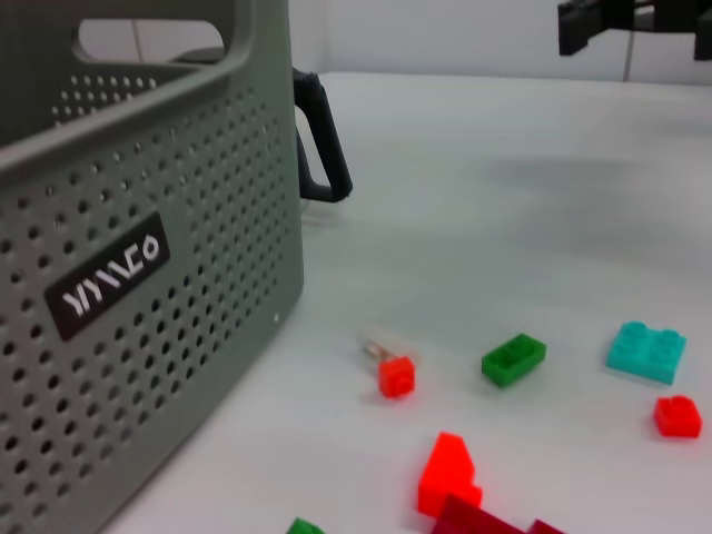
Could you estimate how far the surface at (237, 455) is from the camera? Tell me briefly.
Somewhere near 306 mm.
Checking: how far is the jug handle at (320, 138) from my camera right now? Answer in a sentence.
It's roughly 469 mm from the lens.
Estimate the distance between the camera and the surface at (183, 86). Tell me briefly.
Roughly 254 mm from the viewpoint.
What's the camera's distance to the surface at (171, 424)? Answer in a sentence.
I'd say 289 mm.
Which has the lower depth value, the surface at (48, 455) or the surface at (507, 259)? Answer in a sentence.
The surface at (48, 455) is the nearer one.
